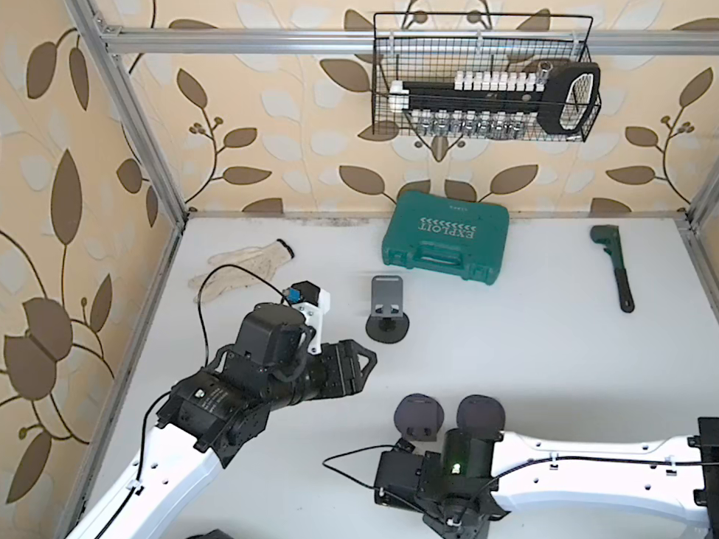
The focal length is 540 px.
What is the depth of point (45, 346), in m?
0.822
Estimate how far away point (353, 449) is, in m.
0.689
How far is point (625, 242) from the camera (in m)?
1.181
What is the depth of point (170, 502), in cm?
46.6
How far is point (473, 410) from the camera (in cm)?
92.6
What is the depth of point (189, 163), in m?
1.156
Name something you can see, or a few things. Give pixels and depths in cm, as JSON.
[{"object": "black socket set holder", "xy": [492, 103], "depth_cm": 86.0}]
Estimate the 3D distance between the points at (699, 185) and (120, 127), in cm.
120.8
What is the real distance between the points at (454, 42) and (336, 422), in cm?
66.7
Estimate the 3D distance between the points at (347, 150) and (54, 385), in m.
0.666
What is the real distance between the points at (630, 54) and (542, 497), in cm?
81.1
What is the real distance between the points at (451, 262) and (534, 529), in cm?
51.4
